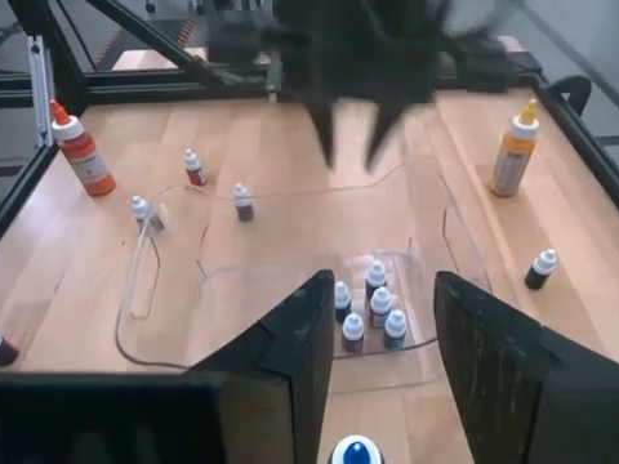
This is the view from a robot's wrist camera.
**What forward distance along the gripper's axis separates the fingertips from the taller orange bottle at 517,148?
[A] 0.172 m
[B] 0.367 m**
[B]

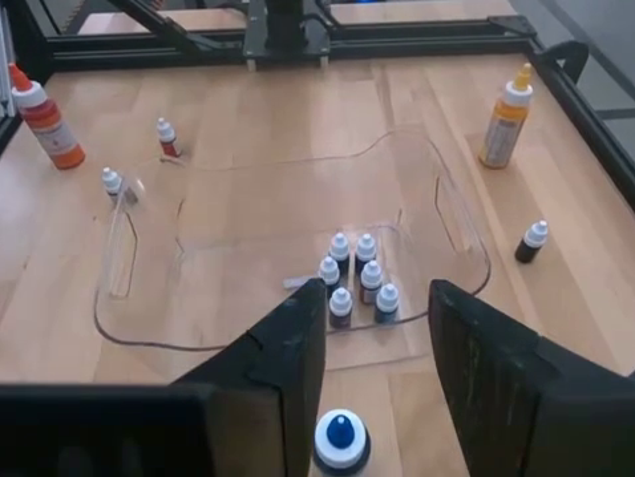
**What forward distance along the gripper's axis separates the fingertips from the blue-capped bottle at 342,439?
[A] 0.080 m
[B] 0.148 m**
[A]

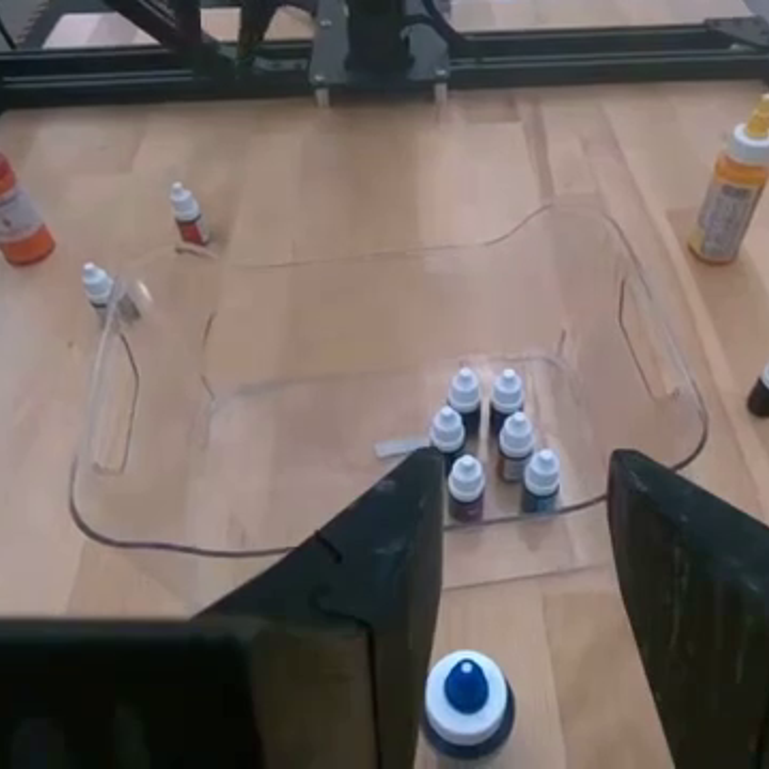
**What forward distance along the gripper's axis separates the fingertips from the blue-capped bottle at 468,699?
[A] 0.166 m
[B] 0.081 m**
[B]

